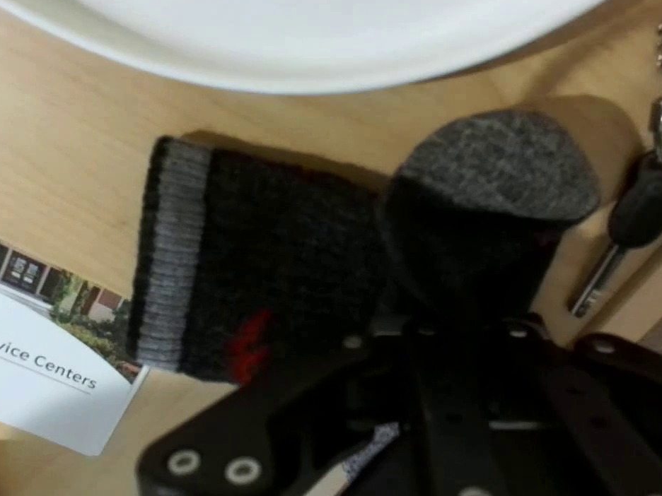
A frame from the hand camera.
Question: Can you estimate how far the surface at <549, 232> is from the sock near <295, 253> (centimetres)?
Answer: Approx. 7.4cm

Question: Calculate the distance from the surface at <247, 167> to the surface at <87, 318>. [centimetres]
Answer: Approx. 11.2cm

Question: Find the distance between the surface at <1, 255> and the camera. [centimetres]
Answer: Approx. 20.7cm

Question: Compared with the surface at <135, 132>, is the surface at <465, 388> farther from the camera? Write 1 for yes and 0 for no.
Answer: 0

Question: how far away is the sock near <295, 253> from the camera in this shot
[centimetres]
Answer: Approx. 16.1cm

Question: Quick one: depth of the surface at <202, 325> (centimetres)?
Answer: Approx. 16.8cm

Question: Compute the depth of the surface at <549, 232> in camera coordinates. [centimetres]
Answer: Approx. 14.1cm

Question: Now determine: the surface at <247, 167> or the surface at <87, 318>, which is farther from the camera?
Answer: The surface at <87, 318>

